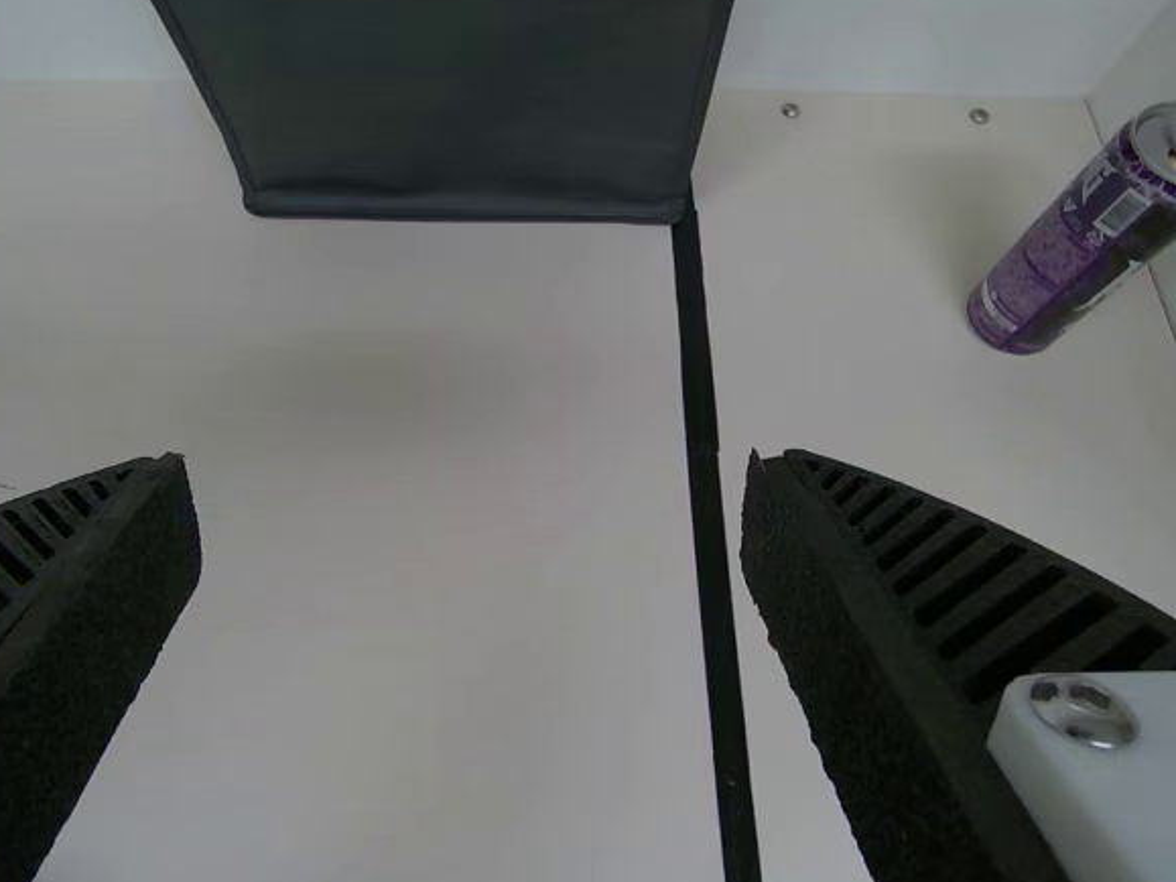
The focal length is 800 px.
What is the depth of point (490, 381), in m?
0.491
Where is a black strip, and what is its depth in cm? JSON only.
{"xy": [713, 616], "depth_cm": 43.1}
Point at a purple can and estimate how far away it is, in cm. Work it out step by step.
Position in the image: (1109, 222)
Opposite edges: (1057, 201), (1133, 272)
Size in pixels = √((1133 - 1057)² + (272 - 201)²) = 104 px
Actual size ≈ 5.3 cm
Distance = focal length × actual size / size in pixels = 800 × 5.3 / 104 = 40.8 cm
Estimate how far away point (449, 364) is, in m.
0.495
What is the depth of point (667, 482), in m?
0.465
